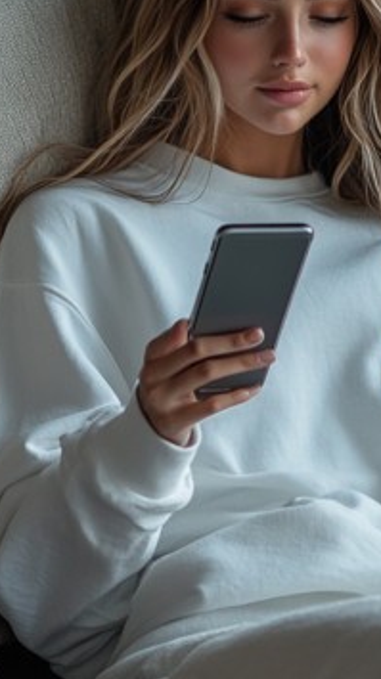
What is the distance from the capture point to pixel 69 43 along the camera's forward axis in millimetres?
1954

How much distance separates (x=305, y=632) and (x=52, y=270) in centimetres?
43

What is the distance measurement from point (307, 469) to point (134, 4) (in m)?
0.46

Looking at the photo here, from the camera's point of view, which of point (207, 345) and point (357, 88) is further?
point (357, 88)

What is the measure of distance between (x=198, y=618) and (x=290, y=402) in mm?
237

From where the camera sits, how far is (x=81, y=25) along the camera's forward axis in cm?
197

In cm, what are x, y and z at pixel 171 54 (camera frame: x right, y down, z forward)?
(-2, -25, 189)

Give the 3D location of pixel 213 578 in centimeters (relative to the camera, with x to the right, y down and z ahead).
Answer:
(2, 19, 168)

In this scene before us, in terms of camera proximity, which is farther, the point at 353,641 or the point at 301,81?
the point at 301,81

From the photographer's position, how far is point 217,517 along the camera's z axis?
1.75 meters

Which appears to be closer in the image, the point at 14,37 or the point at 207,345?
the point at 207,345

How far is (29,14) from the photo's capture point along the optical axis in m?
1.94

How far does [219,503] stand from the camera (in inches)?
69.4

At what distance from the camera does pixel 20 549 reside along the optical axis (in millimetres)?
1690

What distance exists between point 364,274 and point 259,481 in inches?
9.7

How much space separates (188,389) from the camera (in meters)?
1.59

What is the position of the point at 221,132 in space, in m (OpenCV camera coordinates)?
(0.03, -0.19, 1.94)

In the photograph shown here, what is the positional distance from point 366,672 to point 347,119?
0.64 meters

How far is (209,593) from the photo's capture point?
5.49ft

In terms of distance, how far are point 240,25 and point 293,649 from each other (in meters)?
0.61

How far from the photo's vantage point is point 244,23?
6.17 feet
